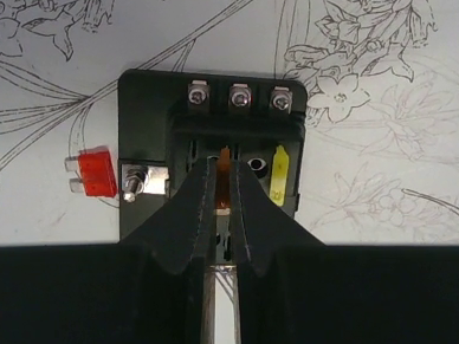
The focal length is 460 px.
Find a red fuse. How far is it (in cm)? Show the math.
Pixel: (96, 182)
Edges: (86, 151), (95, 195)
Apparent size = √((95 - 86)² + (195 - 151)²) = 45 px
Actual size ≈ 1.9 cm
Distance = focal length × actual size / apparent size = 460 × 1.9 / 45 = 19.4 cm
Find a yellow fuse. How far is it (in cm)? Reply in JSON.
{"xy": [280, 164], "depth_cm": 16.7}
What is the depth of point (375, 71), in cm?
17.4
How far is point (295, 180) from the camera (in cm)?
17.3
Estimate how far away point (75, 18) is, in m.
0.17
